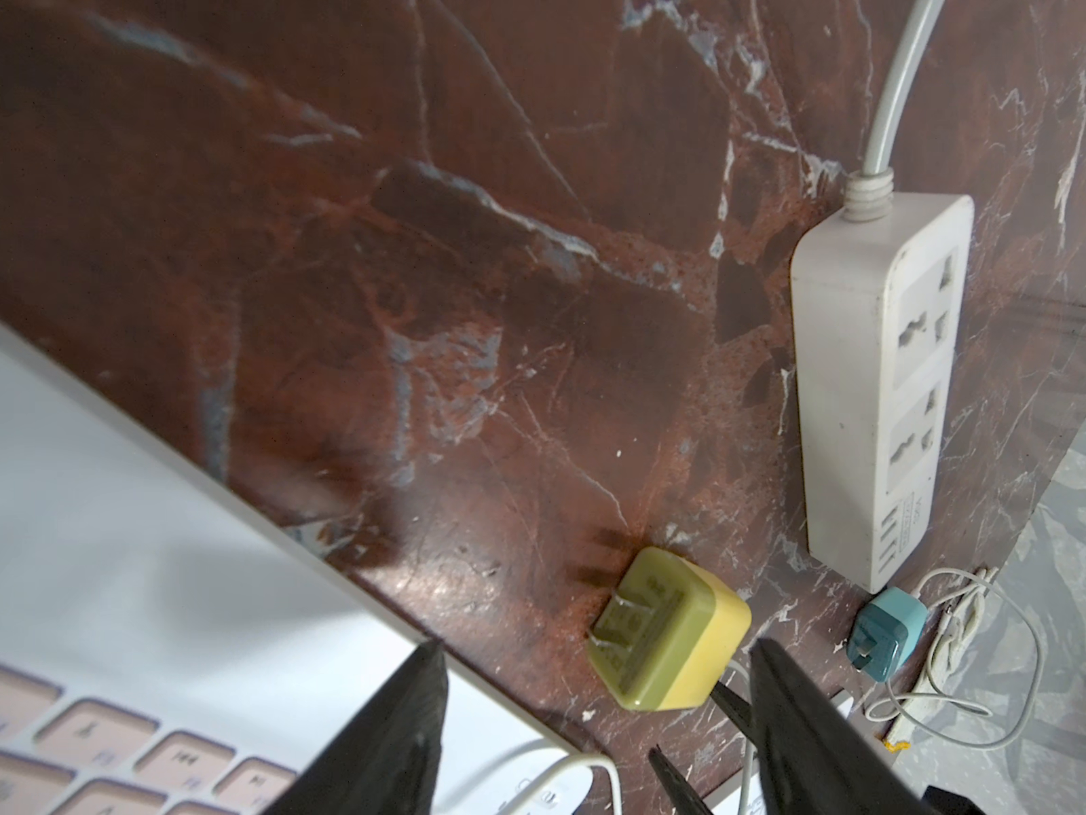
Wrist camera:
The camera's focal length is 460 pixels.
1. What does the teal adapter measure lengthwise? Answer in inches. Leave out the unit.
2.3
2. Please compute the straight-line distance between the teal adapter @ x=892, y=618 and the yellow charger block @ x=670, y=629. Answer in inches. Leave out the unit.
9.4
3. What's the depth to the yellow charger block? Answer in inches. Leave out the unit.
5.4
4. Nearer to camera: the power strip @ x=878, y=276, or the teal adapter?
power strip
